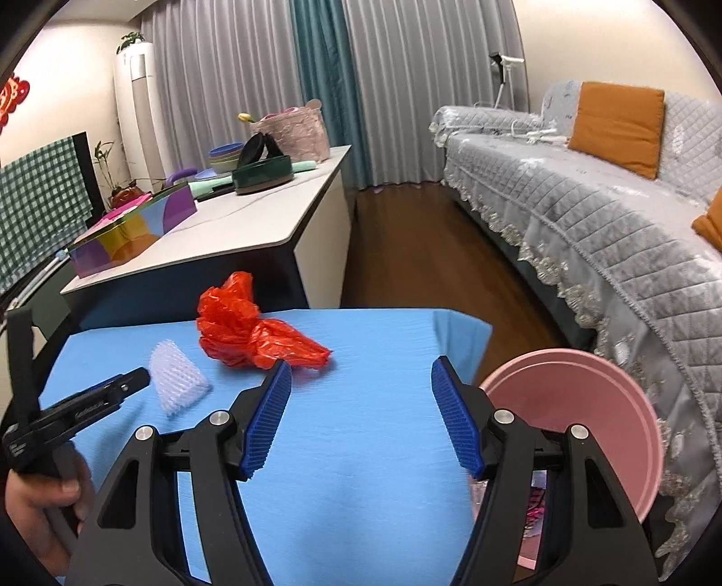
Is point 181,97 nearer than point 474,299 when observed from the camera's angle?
No

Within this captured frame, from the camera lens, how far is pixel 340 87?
154.5 cm

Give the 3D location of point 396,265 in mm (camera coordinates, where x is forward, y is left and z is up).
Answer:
(1019, -131, 114)

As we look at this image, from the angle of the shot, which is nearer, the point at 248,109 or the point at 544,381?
the point at 544,381

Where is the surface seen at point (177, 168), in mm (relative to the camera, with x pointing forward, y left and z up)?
(1721, 1500, 1042)

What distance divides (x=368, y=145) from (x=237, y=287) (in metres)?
1.890

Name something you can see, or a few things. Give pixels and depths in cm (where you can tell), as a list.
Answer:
- pink bin [594, 394]
- white side table [235, 230]: 33.2 cm
- dark green round tin [264, 174]: 51.4 cm
- red bag [253, 334]: 24.7 cm
- sleeve [178, 383]: 22.8 cm
- grey sofa [587, 217]: 39.2 cm

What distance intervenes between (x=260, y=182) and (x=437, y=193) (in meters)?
1.487

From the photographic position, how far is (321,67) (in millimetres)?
1431

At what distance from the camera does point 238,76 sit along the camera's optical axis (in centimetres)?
144.1

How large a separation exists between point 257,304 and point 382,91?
1.945 metres

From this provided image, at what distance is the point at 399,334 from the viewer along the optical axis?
0.935 ft

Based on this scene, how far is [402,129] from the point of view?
173.9 cm

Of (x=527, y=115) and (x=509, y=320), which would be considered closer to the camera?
(x=509, y=320)

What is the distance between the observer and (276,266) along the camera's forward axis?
292 mm

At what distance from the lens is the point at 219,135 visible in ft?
5.583

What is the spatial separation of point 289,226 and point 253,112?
199.1 centimetres

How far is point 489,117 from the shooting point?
119.8 centimetres
